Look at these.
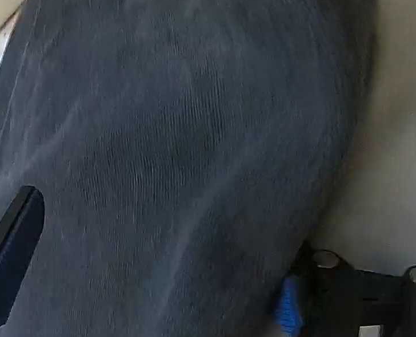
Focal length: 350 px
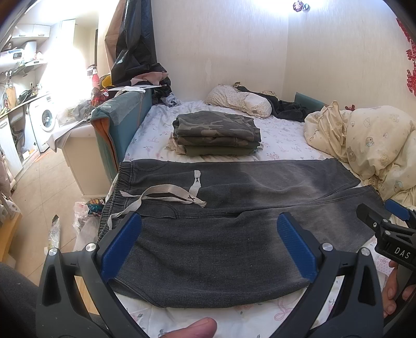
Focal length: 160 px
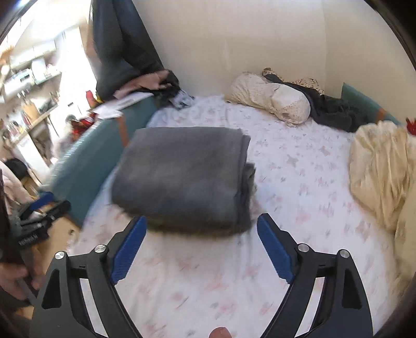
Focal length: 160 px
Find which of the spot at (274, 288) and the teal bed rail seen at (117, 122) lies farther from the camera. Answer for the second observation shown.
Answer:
the teal bed rail seen at (117, 122)
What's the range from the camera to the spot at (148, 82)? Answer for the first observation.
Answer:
13.6 centimeters
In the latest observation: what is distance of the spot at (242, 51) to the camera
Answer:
95.0 centimeters
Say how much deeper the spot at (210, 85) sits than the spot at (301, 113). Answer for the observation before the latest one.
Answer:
40.3 centimeters
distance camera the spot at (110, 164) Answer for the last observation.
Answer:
57.0 centimeters
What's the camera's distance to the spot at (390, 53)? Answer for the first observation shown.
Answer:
9.3 centimeters
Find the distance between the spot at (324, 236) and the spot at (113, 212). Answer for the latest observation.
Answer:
61.2 centimeters
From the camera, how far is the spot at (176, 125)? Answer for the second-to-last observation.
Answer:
57.0 centimeters
